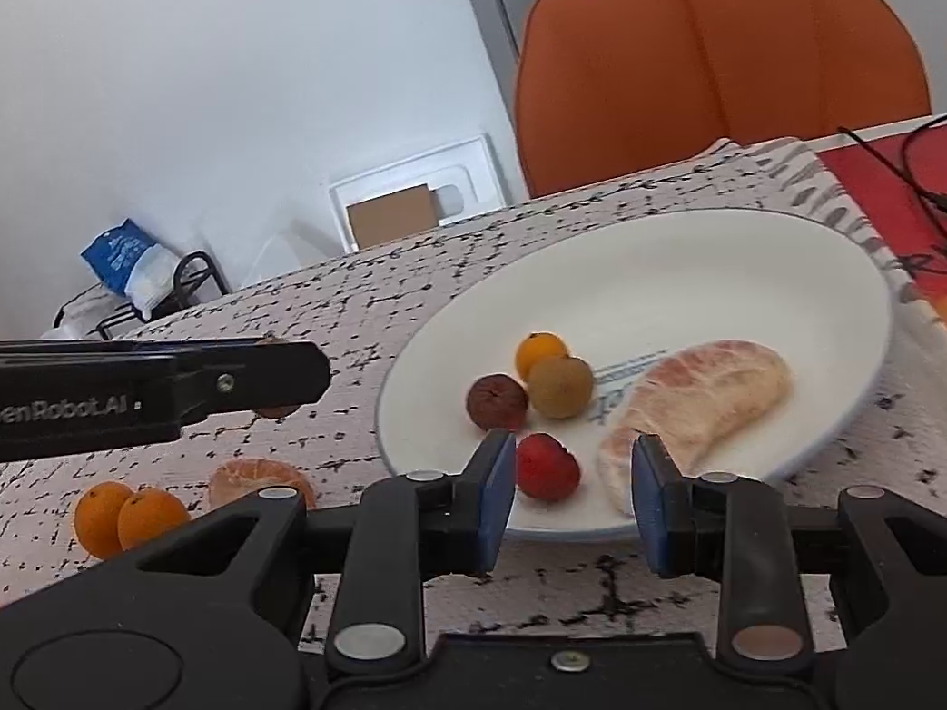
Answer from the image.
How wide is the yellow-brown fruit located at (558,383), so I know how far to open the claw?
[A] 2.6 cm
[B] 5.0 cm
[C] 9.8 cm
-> [A] 2.6 cm
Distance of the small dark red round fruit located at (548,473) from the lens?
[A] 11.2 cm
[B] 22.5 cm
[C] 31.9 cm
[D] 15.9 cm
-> [B] 22.5 cm
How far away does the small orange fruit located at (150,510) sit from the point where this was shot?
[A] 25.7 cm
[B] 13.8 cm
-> [A] 25.7 cm
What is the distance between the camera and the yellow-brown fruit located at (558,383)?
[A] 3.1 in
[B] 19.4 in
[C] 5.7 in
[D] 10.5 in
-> [D] 10.5 in
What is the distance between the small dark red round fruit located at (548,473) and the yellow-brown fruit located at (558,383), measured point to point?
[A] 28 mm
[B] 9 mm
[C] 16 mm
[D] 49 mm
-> [D] 49 mm
